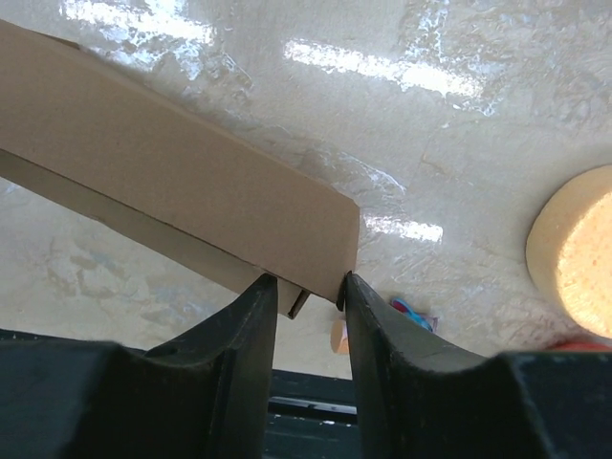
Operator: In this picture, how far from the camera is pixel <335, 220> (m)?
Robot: 0.154
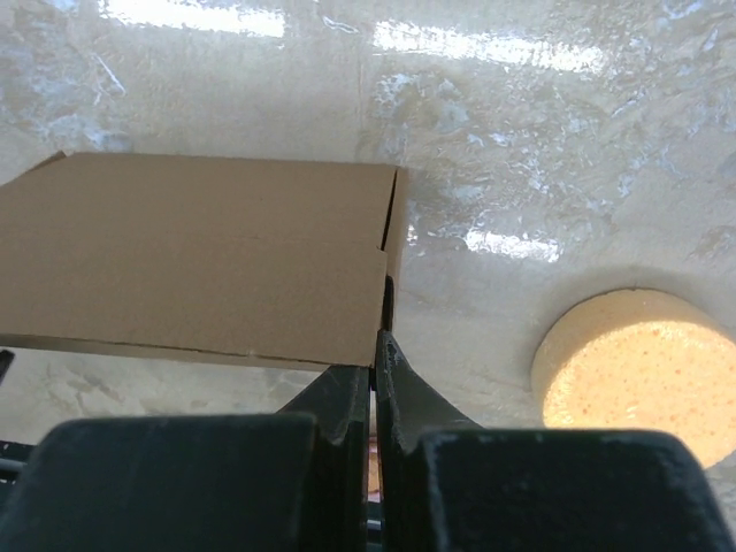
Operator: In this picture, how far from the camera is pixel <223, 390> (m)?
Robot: 0.310
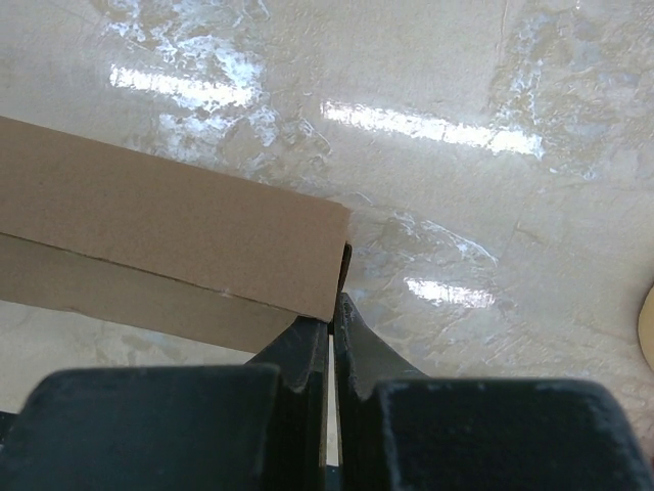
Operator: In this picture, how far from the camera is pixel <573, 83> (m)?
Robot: 0.218
